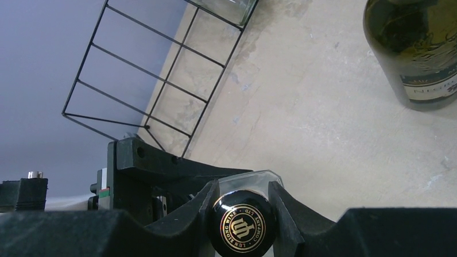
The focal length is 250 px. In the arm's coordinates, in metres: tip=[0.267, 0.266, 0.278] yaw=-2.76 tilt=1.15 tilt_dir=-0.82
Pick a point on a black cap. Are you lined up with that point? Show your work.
Black cap: pixel (242, 225)
Going straight down, the gripper lands at: (362, 189)
Gap right in the picture ≈ 0.030 m (measured parallel to the ground, though from here the point appears left of the landing spot)
Gap up in the picture ≈ -0.017 m
Picture right, in the arm's axes = (cos(yaw), sin(yaw)) = (cos(-2.76), sin(-2.76)) = (-0.928, -0.372)
Picture up, in the arm's axes = (-sin(yaw), cos(yaw)) = (0.372, -0.928)
Move = gap right × picture right + gap up × picture up = 0.030 × (-0.928, -0.372) + (-0.017) × (0.372, -0.928) = (-0.034, 0.005) m
Goal = tip + move = (0.267, 0.266) + (-0.034, 0.005) = (0.233, 0.271) m
Length of the move = √((-0.034)² + 0.005²) = 0.034 m
Lined up (within 0.02 m)? 0.034 ≥ 0.02, so no
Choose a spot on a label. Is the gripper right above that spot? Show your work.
Label: pixel (430, 87)
Going straight down, the gripper lands at: (362, 189)
Gap right in the picture ≈ 0.099 m
Gap up in the picture ≈ 0.088 m
Picture right, in the arm's axes = (cos(yaw), sin(yaw)) = (cos(-2.76), sin(-2.76)) = (-0.928, -0.372)
Picture up, in the arm's axes = (-sin(yaw), cos(yaw)) = (0.372, -0.928)
Move = gap right × picture right + gap up × picture up = 0.099 × (-0.928, -0.372) + 0.088 × (0.372, -0.928) = (-0.059, -0.118) m
Goal = tip + move = (0.267, 0.266) + (-0.059, -0.118) = (0.208, 0.148) m
Length of the move = √((-0.059)² + (-0.118)²) = 0.132 m
Lined up (within 0.02 m)? 0.132 ≥ 0.02, so no
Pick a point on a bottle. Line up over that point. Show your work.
Bottle: pixel (425, 15)
Going straight down, the gripper lands at: (362, 189)
Gap right in the picture ≈ 0.103 m
Gap up in the picture ≈ 0.099 m
Picture right, in the arm's axes = (cos(yaw), sin(yaw)) = (cos(-2.76), sin(-2.76)) = (-0.928, -0.372)
Picture up, in the arm's axes = (-sin(yaw), cos(yaw)) = (0.372, -0.928)
Move = gap right × picture right + gap up × picture up = 0.103 × (-0.928, -0.372) + 0.099 × (0.372, -0.928) = (-0.059, -0.130) m
Goal = tip + move = (0.267, 0.266) + (-0.059, -0.130) = (0.208, 0.136) m
Length of the move = √((-0.059)² + (-0.130)²) = 0.143 m
Lined up to begin with (within 0.02 m)? 0.143 ≥ 0.02, so no
